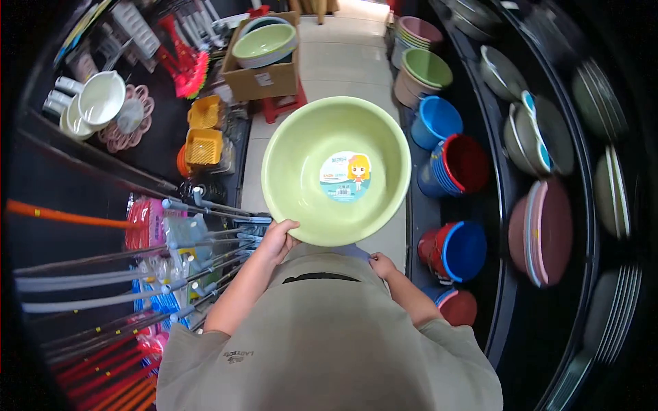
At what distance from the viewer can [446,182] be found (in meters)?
1.027

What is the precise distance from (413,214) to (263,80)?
1.280 meters

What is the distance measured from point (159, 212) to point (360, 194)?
32.57 inches

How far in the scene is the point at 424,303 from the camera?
0.388 metres

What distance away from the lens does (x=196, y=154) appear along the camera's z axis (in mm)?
1121

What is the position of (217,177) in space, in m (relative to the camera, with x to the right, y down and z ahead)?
(-0.715, -0.191, 1.203)

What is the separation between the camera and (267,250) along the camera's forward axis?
0.424m

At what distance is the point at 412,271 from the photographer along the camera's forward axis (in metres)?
1.332

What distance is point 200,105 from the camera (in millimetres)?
1029

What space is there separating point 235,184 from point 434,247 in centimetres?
132.7

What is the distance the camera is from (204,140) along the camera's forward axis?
1.140 metres

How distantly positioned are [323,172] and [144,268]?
0.960 m

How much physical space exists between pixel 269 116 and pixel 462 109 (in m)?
1.450

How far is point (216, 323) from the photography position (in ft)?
1.106

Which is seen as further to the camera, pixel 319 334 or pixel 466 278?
pixel 466 278

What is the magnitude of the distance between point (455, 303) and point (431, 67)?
1.635 meters

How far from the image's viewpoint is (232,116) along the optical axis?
4.108 feet

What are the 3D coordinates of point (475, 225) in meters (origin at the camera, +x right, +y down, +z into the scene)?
(0.806, 0.097, 0.969)

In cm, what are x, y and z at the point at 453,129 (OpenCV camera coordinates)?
(86.5, -54.7, 121.7)
